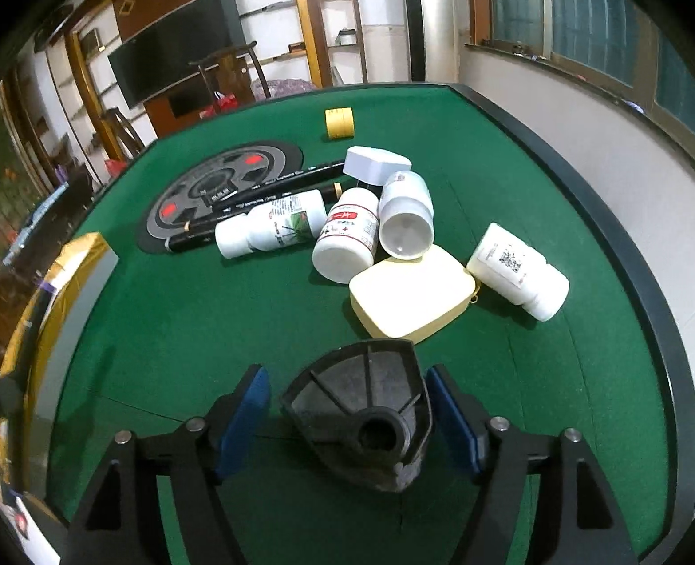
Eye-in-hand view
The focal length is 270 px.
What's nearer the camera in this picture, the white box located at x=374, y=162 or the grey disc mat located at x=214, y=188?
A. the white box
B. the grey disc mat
A.
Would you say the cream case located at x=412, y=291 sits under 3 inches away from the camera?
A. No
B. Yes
A.
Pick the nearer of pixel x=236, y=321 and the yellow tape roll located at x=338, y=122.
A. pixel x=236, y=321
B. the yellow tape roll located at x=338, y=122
A.
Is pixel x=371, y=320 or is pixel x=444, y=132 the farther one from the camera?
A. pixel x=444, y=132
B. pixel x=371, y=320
A.
